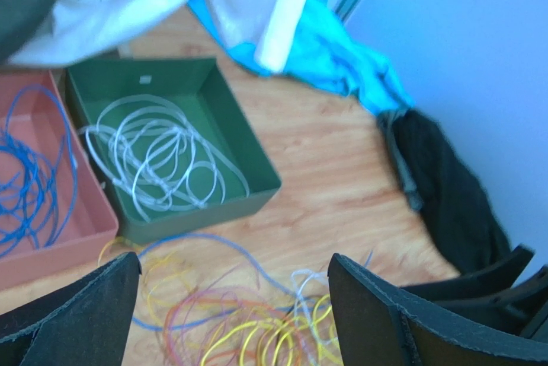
Query: Suppose the planner mirrors the frame horizontally. Which side, right or left, holds the small white sticker at [144, 80]?
Result: right
Query: If x were measured leftward from the right edge, which of the small white sticker at [144, 80] and the image centre would have the higher x, the object or the centre?
Result: the object
